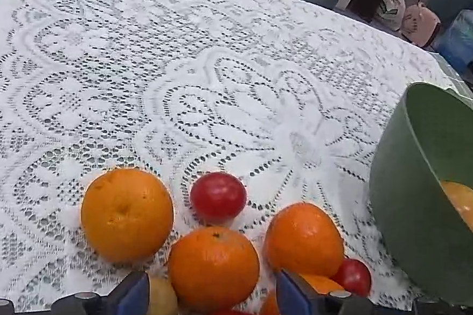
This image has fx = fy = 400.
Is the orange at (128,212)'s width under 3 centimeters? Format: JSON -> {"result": false}
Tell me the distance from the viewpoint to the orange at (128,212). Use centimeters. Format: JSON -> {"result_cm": 18.1}
